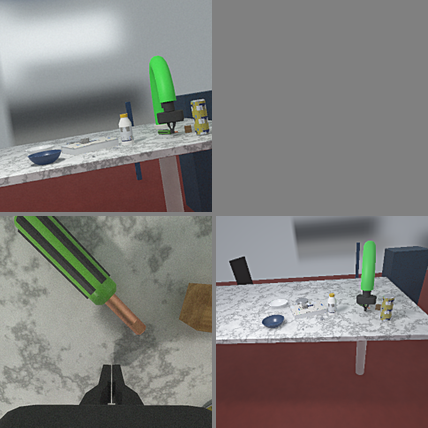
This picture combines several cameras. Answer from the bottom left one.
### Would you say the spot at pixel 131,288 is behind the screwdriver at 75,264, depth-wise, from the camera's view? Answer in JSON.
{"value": true}

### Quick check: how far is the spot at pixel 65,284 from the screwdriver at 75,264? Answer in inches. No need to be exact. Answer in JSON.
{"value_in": 1}

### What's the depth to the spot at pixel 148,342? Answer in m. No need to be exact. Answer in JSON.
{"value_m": 0.12}

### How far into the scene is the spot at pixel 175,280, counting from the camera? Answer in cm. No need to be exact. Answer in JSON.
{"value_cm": 11}

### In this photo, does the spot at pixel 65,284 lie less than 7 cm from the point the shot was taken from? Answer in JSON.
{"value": false}

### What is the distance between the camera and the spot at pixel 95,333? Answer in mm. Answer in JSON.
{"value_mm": 124}

